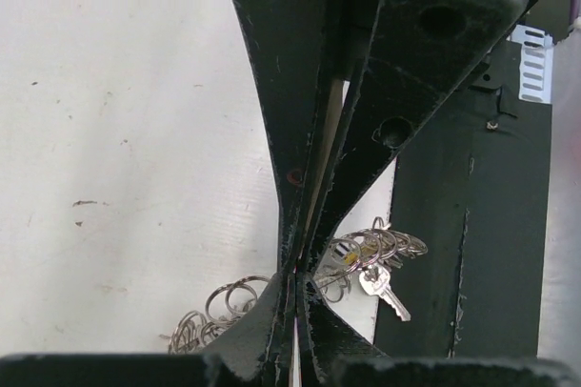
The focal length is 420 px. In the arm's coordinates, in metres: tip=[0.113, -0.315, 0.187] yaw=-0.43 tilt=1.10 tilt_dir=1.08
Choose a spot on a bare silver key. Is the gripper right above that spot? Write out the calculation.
Bare silver key: at (374, 276)
Spot straight below the gripper: (272, 305)
Offset right in the picture ~ 0.076 m
Offset up in the picture ~ 0.021 m
Picture right, in the arm's axes = (cos(yaw), sin(yaw)) = (cos(-0.43), sin(-0.43)) = (0.909, -0.417)
Picture up, in the arm's axes = (-sin(yaw), cos(yaw)) = (0.417, 0.909)
Move = offset right * picture right + offset up * picture up = 0.076 * (0.909, -0.417) + 0.021 * (0.417, 0.909) = (0.078, -0.013) m
Goal = tip + move = (0.113, -0.315) + (0.078, -0.013) = (0.191, -0.328) m
Length of the move = sqrt(0.078**2 + (-0.013)**2) = 0.079 m
Lined up (within 0.02 m)? 0.079 >= 0.02, so no
